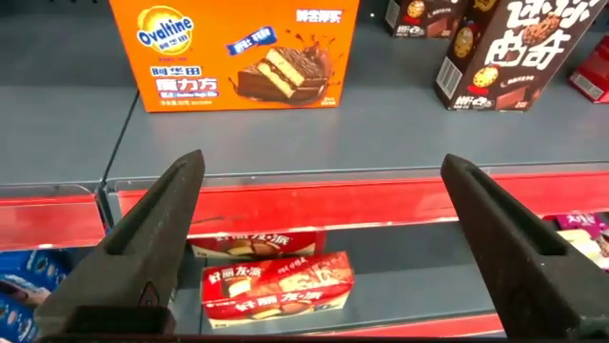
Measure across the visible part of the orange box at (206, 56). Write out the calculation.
Real size ≈ 17.2 cm
Edges: (128, 56), (347, 56)
Size in the image = 347 - 128 = 219 px
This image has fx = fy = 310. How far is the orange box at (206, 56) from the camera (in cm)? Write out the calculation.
Depth = focal length × real size / size in the image = 310 × 17.2 / 219 = 24.3 cm
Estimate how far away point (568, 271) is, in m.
0.071
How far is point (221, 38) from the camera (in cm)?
23.7
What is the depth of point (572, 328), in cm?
6.2
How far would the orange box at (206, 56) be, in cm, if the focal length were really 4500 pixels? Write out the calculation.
Depth = focal length × real size / size in the image = 4500 × 17.2 / 219 = 353.4 cm
